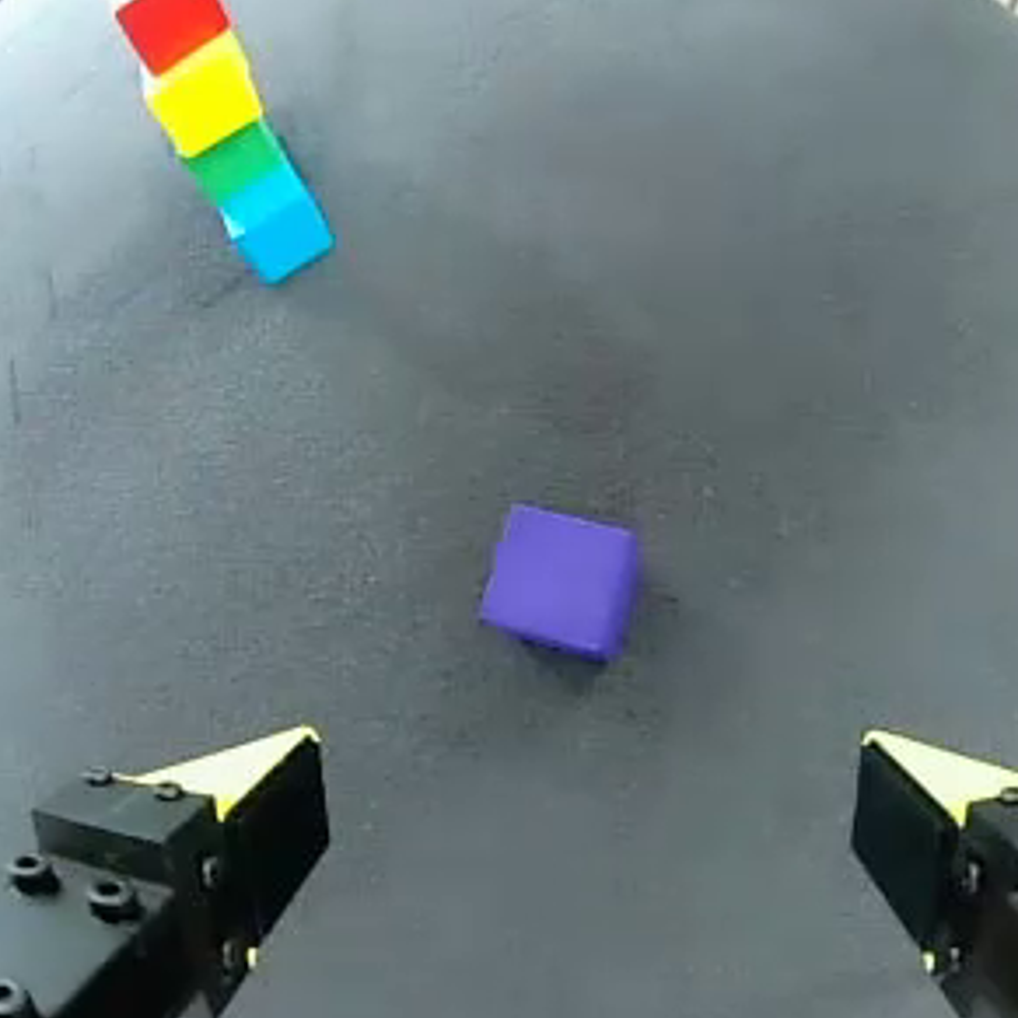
Q: How much jaw opening does the purple cube at pixel (561, 582) require?
(A) 5.0 inches (B) 2.6 inches (C) 1.4 inches
A: (C)
